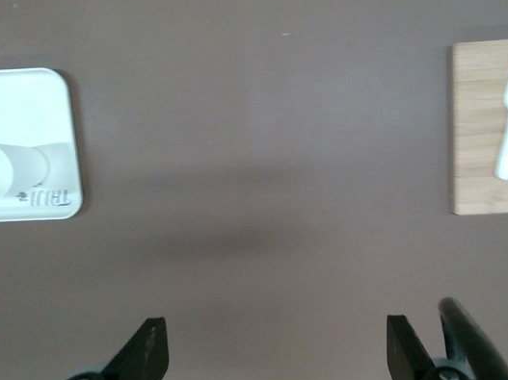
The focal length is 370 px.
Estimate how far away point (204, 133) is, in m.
0.54
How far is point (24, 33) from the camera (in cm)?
52.7
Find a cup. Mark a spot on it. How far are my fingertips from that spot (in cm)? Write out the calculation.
Where the fingertips would meet: at (276, 321), depth ≈ 16.4 cm
Cup: at (19, 167), depth ≈ 49.0 cm
Ahead = object depth - fingertip depth = 49.0 - 16.4 = 32.6 cm
Right of the fingertips ≈ -36.3 cm
Down from the fingertips ≈ -8.4 cm
Total distance = √(ahead² + right² + down²) = √(32.6² + (-36.3)² + (-8.4)²) = 49.5 cm
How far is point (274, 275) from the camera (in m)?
0.57
